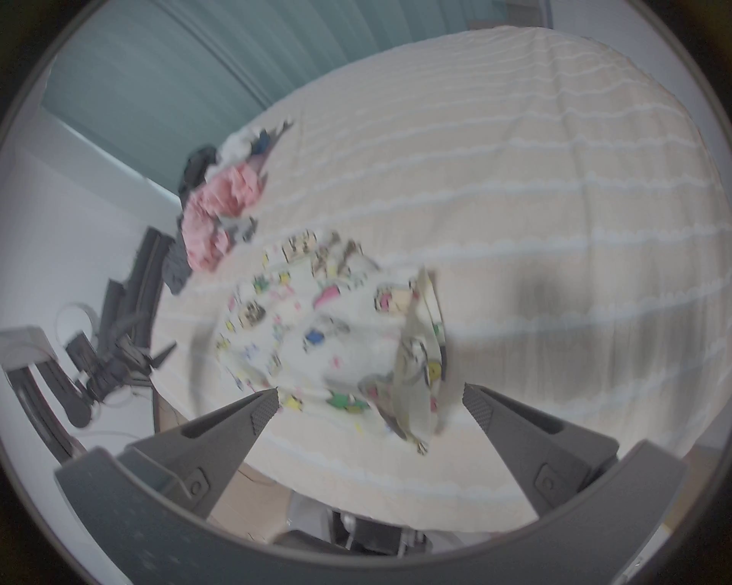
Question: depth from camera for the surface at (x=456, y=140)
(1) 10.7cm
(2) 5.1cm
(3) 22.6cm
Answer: 3

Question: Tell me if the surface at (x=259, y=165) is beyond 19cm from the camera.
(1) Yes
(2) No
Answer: 1

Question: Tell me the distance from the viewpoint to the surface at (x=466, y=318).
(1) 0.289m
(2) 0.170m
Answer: 2

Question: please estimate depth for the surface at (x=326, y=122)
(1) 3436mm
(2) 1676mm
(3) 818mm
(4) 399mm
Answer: 4

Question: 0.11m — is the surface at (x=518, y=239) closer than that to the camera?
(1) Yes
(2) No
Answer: 2

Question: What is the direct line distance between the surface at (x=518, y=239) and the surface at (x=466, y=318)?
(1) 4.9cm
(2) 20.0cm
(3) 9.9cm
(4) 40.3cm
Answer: 3

